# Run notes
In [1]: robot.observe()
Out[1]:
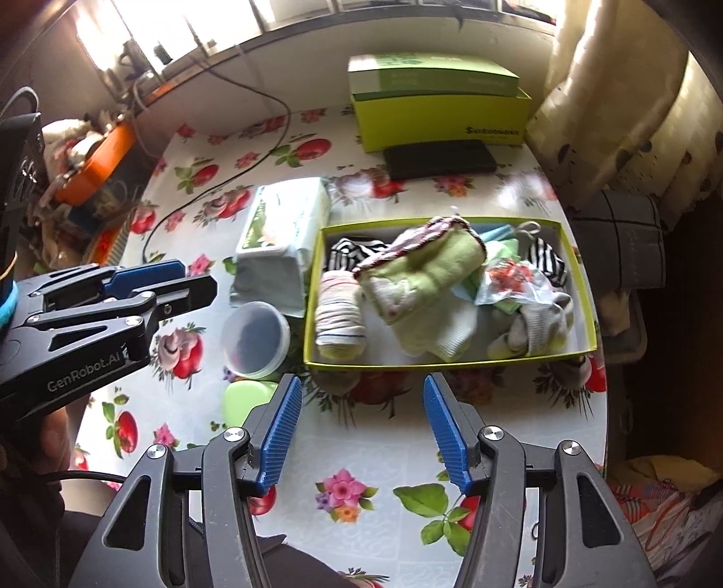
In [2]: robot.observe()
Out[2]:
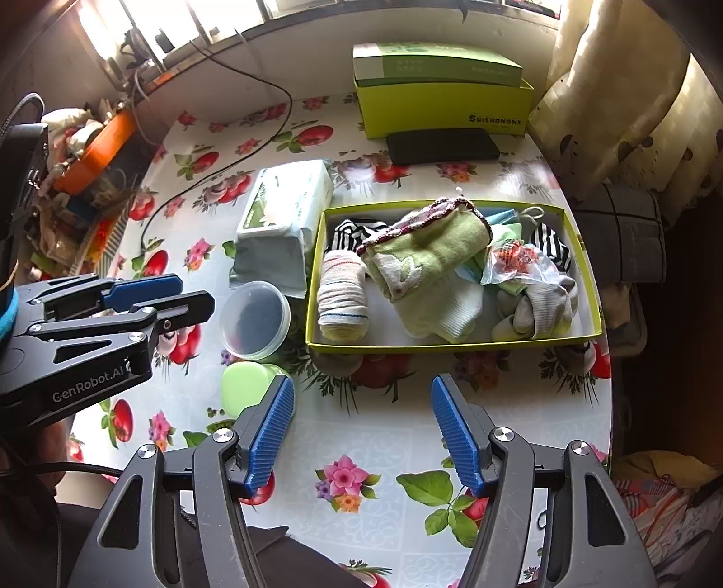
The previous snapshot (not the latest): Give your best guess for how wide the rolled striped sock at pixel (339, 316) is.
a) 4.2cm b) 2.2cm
a
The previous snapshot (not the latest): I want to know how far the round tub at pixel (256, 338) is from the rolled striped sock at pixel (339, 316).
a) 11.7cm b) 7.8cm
b
